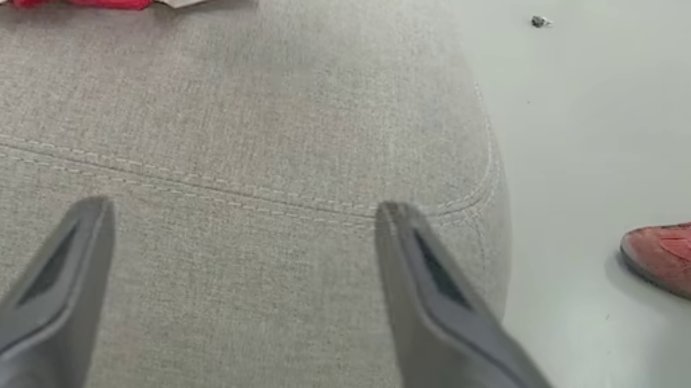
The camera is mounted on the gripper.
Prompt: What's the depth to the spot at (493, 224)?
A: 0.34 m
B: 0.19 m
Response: A: 0.34 m

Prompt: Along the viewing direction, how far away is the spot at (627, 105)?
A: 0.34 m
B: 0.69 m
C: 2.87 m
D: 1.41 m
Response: D: 1.41 m

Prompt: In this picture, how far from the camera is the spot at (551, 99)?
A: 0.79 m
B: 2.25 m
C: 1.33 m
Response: C: 1.33 m

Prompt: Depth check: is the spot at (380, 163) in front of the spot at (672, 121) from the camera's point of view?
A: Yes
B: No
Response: A: Yes

